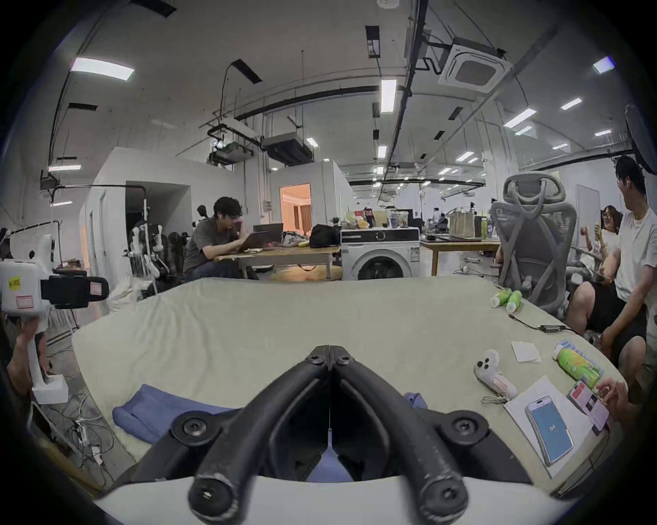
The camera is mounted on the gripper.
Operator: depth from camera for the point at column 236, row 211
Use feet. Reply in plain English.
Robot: Its depth is about 5.0 ft.
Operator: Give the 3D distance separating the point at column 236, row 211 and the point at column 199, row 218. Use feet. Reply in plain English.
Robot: The distance is about 13.2 ft.
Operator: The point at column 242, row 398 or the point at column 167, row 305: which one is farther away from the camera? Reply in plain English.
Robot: That would be the point at column 167, row 305.
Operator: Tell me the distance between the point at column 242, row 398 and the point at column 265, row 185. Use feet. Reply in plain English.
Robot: About 22.6 ft, straight-line.
